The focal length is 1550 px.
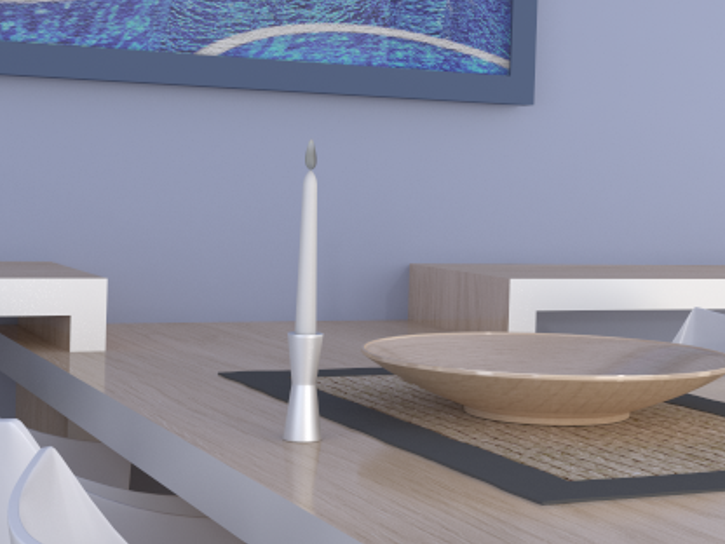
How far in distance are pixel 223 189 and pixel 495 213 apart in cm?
63

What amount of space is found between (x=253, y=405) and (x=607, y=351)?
52 cm

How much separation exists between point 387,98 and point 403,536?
80.9 inches

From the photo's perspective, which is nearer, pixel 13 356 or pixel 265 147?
pixel 13 356

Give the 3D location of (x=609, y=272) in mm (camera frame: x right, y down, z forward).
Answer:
(516, 2, 3211)

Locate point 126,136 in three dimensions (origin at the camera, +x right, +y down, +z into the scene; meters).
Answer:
(-0.46, -0.27, 3.09)

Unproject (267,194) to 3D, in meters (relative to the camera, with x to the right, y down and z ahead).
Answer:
(-0.19, -0.16, 3.21)

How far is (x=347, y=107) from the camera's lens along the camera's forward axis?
10.7ft

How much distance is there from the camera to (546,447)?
1780 mm

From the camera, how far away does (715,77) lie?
3621 mm

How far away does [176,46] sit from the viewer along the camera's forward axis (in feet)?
9.99

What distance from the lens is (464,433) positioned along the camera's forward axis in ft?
6.12

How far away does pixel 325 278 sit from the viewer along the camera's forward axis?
10.7 feet

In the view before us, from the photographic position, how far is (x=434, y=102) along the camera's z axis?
3343 mm

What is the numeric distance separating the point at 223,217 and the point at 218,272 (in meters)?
0.11

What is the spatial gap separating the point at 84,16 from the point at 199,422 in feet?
4.26

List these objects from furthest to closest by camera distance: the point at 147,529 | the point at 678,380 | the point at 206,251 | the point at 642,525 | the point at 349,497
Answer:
the point at 206,251 > the point at 147,529 > the point at 678,380 > the point at 349,497 > the point at 642,525

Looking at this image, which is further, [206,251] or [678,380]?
[206,251]

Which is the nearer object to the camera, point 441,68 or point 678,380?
point 678,380

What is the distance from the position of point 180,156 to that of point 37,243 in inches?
13.0

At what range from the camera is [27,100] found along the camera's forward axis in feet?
9.88

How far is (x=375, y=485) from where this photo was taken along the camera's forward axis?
155 centimetres

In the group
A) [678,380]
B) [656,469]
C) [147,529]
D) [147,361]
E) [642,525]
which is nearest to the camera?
[642,525]
